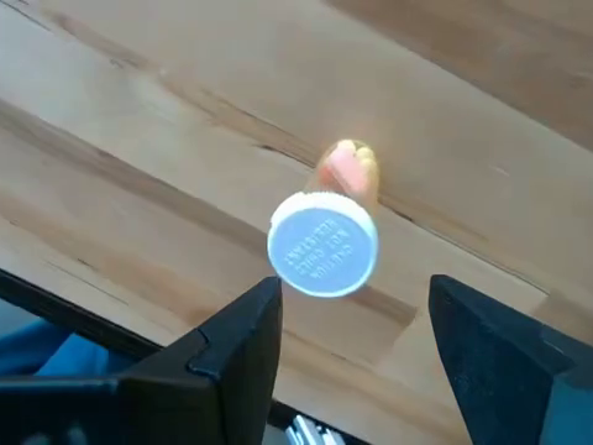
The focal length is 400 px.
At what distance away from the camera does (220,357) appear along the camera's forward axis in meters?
0.06

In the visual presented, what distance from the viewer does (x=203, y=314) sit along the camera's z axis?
0.20 metres

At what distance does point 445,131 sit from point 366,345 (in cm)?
10.6

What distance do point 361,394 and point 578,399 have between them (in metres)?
0.17

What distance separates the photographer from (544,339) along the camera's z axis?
6.7 centimetres

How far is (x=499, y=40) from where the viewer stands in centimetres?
11.9

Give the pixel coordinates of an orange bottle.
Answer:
(351, 166)

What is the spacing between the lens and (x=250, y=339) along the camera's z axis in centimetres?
7.2

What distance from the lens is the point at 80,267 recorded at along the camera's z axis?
20.6 centimetres

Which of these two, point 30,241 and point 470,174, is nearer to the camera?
point 470,174

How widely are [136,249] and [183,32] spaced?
100 millimetres

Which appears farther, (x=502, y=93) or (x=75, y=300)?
(x=75, y=300)

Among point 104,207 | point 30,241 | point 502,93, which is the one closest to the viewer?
point 502,93

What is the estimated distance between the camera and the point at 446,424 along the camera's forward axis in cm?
20.3

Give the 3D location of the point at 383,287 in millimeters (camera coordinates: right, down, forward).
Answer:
(38, 28, 171)

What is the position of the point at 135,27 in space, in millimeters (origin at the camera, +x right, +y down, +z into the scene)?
(-56, -68, 144)

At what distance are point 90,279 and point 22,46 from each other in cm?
10.8

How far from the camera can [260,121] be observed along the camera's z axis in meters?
0.15
